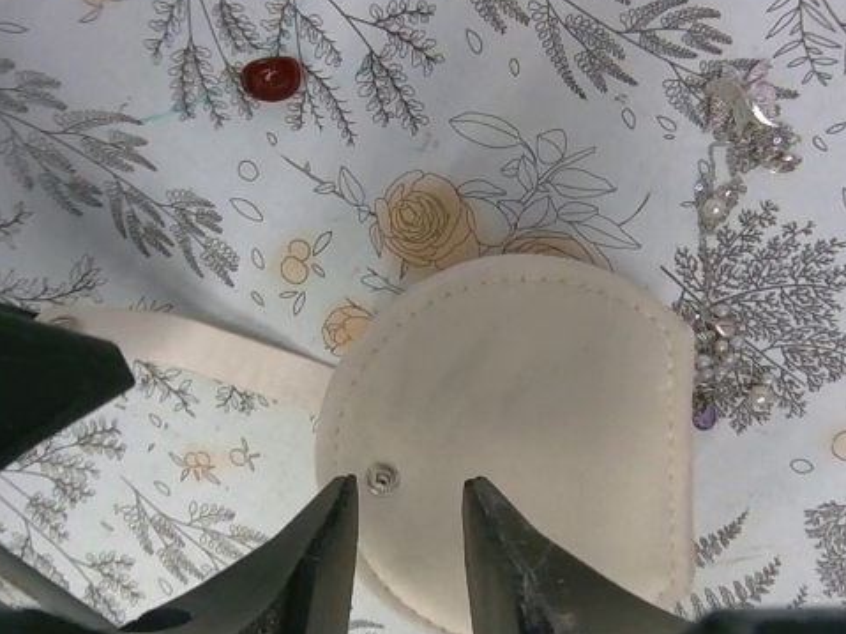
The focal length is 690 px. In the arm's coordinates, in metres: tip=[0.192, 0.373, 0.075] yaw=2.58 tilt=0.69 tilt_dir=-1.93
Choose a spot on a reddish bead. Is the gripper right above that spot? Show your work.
Reddish bead: pixel (272, 78)
Where the gripper would land: (423, 468)
Error right in the picture ≈ -0.049 m
Error up in the picture ≈ 0.099 m
Picture right, in the arm's axes = (cos(yaw), sin(yaw)) = (cos(2.58), sin(2.58)) = (-0.846, 0.533)
Picture up, in the arm's axes = (-sin(yaw), cos(yaw)) = (-0.533, -0.846)
Move = error right · picture right + error up · picture up = -0.049 · (-0.846, 0.533) + 0.099 · (-0.533, -0.846) = (-0.011, -0.110) m
Target = tip + move = (0.192, 0.373) + (-0.011, -0.110) = (0.181, 0.263) m
Distance to move = √((-0.011)² + (-0.110)²) = 0.111 m
Lined up (within 0.02 m)? 0.111 ≥ 0.02, so no
